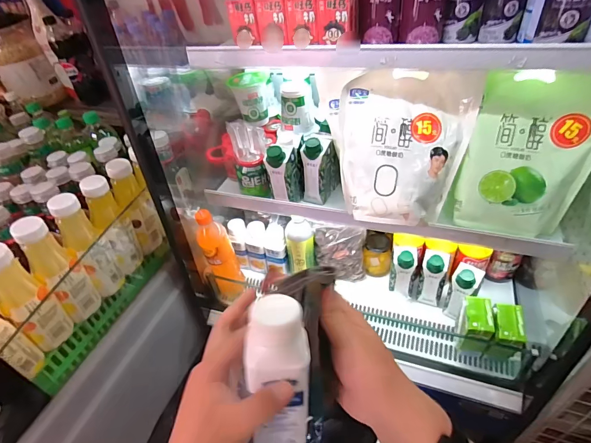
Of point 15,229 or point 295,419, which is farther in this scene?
point 15,229

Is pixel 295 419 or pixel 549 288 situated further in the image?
pixel 549 288

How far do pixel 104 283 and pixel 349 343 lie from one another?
0.518 meters

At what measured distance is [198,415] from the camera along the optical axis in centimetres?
26.5

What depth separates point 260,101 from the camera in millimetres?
729

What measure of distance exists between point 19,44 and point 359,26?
3.449ft

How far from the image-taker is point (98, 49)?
0.475 m

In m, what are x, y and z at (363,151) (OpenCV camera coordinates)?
(0.112, -0.115, 0.572)

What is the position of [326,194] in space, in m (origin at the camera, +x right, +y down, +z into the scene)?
(0.062, -0.053, 0.693)

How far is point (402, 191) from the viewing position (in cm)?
55.4

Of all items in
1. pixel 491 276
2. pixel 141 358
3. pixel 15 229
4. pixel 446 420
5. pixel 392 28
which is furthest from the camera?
pixel 491 276

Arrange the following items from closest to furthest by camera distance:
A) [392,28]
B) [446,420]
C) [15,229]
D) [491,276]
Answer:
[446,420]
[15,229]
[392,28]
[491,276]

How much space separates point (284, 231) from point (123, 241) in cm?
33.5

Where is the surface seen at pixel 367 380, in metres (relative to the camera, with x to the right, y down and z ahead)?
(0.059, 0.131, 0.283)

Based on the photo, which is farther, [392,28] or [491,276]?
[491,276]

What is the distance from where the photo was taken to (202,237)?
0.707m

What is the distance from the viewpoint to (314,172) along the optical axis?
2.130ft

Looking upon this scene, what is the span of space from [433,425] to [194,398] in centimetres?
19.6

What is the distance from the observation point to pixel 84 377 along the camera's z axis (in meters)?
0.594

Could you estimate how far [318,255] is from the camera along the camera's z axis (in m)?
0.811

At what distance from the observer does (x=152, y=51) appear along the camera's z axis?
0.942 meters

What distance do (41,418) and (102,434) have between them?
111 mm

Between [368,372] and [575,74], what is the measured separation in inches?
19.90
